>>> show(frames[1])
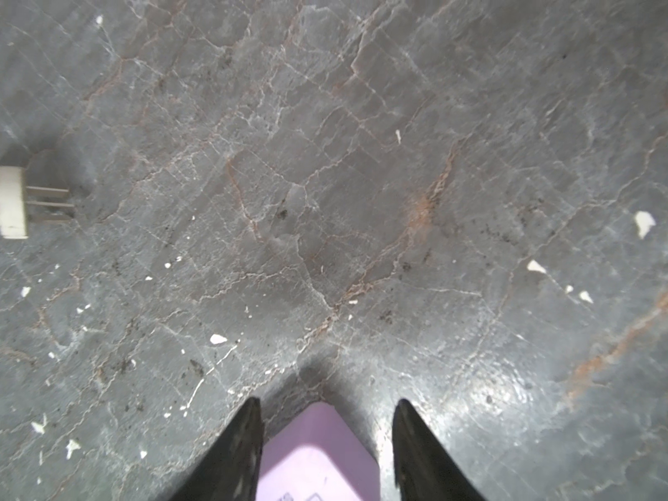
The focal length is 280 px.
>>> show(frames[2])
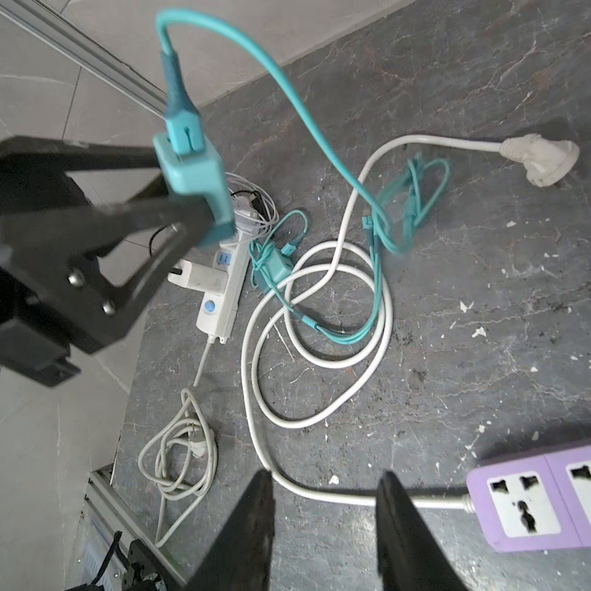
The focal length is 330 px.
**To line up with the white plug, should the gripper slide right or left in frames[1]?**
left

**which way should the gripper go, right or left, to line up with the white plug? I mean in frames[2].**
right

